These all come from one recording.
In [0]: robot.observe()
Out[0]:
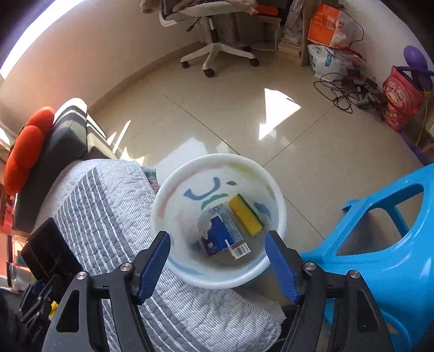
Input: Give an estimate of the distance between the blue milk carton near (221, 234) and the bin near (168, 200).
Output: 13.1 centimetres.
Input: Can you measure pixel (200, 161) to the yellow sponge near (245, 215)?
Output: 14.6 centimetres.
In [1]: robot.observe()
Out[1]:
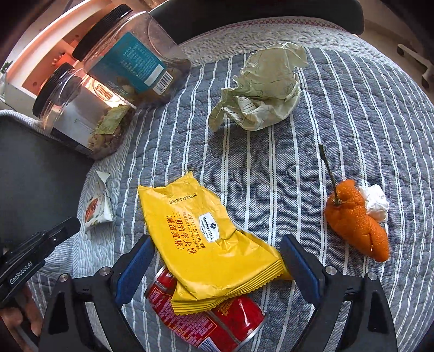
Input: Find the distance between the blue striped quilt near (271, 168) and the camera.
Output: 13.4 centimetres.
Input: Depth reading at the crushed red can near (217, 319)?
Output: 8.9 centimetres.
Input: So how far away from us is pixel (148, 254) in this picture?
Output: 9.8 centimetres.
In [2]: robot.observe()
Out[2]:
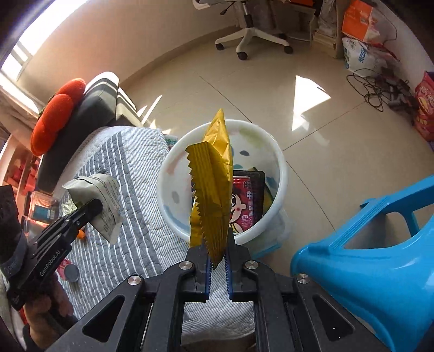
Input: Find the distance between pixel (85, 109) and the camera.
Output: 40.2 centimetres.
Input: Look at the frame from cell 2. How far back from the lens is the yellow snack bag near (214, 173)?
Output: 7.7 centimetres.
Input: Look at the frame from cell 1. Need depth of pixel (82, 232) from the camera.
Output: 20.7 centimetres.
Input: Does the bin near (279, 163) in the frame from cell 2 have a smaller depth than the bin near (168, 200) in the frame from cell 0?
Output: Yep.
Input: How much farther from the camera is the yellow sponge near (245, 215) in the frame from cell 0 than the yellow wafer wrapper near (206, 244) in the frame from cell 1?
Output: 21.8 centimetres.
